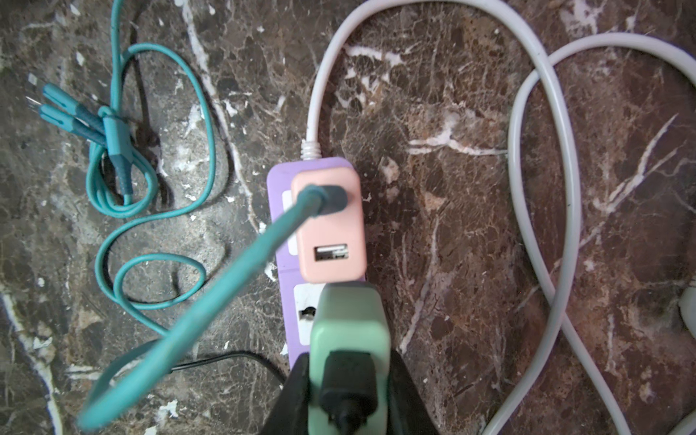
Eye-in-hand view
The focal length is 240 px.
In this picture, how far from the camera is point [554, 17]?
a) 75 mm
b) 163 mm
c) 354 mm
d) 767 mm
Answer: b) 163 mm
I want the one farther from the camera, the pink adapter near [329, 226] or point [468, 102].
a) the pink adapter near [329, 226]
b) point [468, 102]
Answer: b) point [468, 102]
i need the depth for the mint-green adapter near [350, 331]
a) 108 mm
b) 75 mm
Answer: b) 75 mm
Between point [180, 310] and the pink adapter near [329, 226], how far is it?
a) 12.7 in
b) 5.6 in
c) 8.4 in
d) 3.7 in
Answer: b) 5.6 in
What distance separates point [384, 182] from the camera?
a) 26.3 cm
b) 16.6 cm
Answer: b) 16.6 cm
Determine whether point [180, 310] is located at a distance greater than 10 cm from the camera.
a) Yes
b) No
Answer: a) Yes
